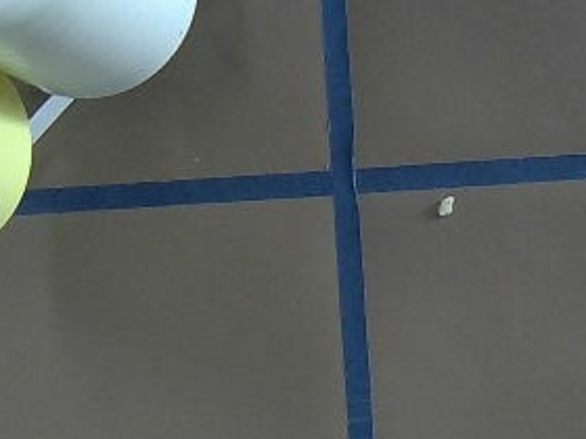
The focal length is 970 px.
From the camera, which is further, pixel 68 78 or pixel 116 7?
pixel 68 78

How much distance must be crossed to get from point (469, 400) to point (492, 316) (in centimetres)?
3.4

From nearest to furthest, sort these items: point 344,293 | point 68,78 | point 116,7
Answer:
point 116,7 → point 68,78 → point 344,293

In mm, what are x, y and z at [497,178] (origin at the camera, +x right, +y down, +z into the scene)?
(79, -16, 372)

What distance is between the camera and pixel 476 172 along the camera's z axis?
37.4 cm

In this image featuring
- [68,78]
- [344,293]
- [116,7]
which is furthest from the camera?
[344,293]

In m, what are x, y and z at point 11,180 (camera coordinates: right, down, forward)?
(-0.084, -0.011, 0.310)

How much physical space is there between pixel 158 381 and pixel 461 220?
0.438ft

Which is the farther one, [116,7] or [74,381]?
[74,381]

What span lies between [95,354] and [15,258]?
0.048 m

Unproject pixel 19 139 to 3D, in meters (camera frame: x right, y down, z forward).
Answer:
(-0.082, -0.024, 0.315)

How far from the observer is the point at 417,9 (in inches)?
15.05

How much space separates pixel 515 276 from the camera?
36.9 centimetres

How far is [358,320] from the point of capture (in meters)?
0.376

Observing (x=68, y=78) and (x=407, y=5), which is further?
(x=407, y=5)

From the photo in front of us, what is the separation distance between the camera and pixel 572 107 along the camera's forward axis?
370 millimetres

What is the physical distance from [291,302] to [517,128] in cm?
11.0

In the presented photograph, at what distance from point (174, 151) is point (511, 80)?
13.3 cm

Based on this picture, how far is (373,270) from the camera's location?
37.7 centimetres

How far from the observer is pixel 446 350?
37.0 centimetres

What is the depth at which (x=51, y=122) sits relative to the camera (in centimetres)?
39.8

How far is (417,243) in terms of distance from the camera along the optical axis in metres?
0.375

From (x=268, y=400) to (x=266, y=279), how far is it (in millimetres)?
47
